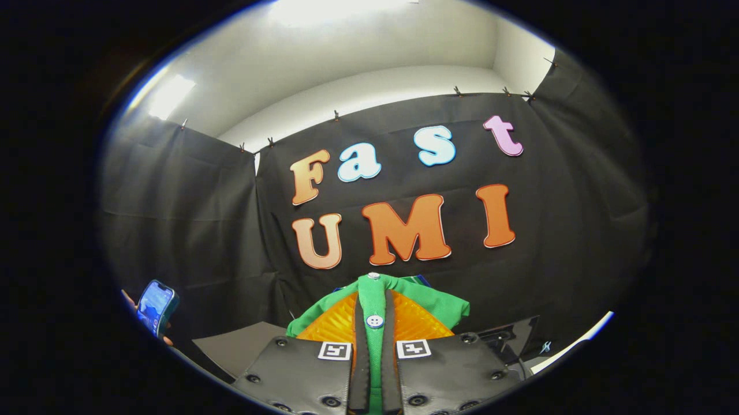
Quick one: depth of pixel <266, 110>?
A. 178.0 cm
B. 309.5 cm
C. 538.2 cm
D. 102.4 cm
A

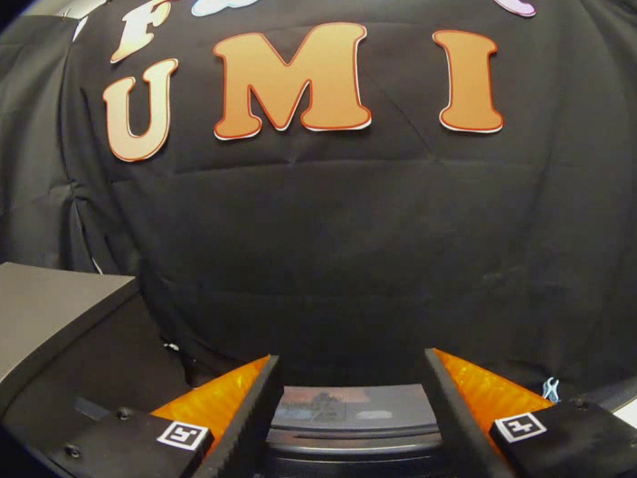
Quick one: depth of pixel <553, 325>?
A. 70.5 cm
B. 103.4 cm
A

